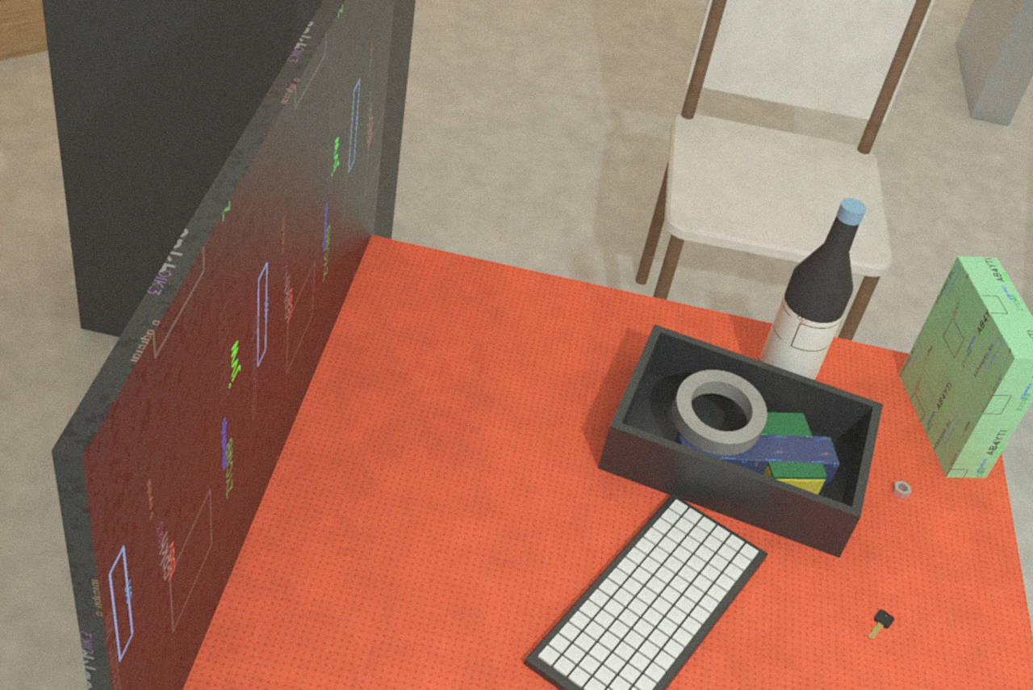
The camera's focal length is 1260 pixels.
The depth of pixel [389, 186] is 2.5m.
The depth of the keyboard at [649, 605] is 1.4m.
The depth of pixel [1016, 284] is 3.2m.
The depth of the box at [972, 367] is 1.5m.
